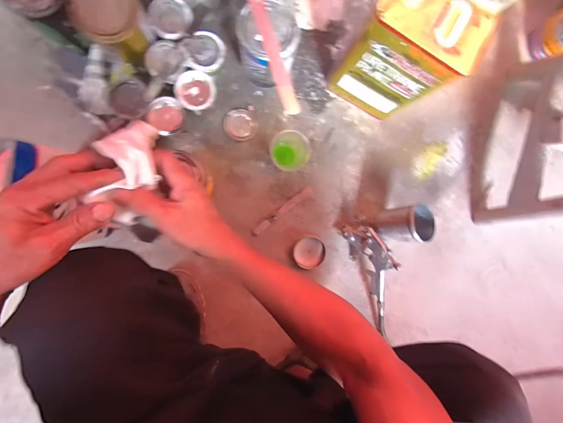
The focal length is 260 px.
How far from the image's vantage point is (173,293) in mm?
363

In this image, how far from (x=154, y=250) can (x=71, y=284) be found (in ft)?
1.063

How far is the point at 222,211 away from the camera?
59.3 cm

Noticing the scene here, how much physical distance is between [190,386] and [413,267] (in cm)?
55.9

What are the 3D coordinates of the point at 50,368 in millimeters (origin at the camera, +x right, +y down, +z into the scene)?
(-222, 151, 254)

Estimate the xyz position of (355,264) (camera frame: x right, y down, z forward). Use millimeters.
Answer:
(178, 125, 629)

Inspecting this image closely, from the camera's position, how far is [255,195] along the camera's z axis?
23.67 inches

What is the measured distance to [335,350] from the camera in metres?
0.287

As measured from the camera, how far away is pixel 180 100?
0.512 m

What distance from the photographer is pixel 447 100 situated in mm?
641

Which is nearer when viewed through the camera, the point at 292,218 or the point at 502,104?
the point at 292,218

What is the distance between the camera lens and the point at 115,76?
1.653 ft

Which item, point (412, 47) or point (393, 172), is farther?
point (393, 172)

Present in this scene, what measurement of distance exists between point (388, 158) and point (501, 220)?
302mm

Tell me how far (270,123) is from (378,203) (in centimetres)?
31.9

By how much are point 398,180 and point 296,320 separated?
479 millimetres

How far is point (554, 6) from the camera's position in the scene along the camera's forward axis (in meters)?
0.712

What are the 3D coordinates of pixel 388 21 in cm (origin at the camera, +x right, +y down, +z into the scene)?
(15.2, -26.8, 37.3)

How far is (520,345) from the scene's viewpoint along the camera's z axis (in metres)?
0.695

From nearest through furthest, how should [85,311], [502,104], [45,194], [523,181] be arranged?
[45,194]
[85,311]
[523,181]
[502,104]

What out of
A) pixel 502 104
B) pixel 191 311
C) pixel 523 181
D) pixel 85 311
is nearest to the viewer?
pixel 85 311

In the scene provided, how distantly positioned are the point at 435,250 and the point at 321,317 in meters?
0.504

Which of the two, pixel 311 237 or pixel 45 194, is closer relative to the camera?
pixel 45 194
